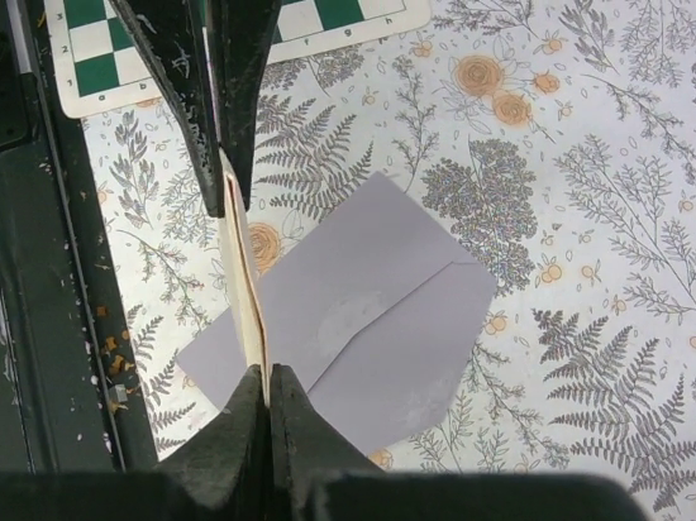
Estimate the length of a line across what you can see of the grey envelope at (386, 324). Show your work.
Actual span ≈ 16.1 cm
Opposite edges: (305, 239), (454, 395)
Span in pixels = √((454 − 305)² + (395 − 239)²) = 216 px
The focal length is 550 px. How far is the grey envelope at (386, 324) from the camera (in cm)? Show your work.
Distance = focal length × actual span / span in pixels = 550 × 16.1 / 216 = 41.0 cm
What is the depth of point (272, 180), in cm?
44.6
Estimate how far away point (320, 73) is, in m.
0.47
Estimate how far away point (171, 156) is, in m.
0.46
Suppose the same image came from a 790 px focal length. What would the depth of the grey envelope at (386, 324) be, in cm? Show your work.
Distance = focal length × actual span / span in pixels = 790 × 16.1 / 216 = 58.9 cm
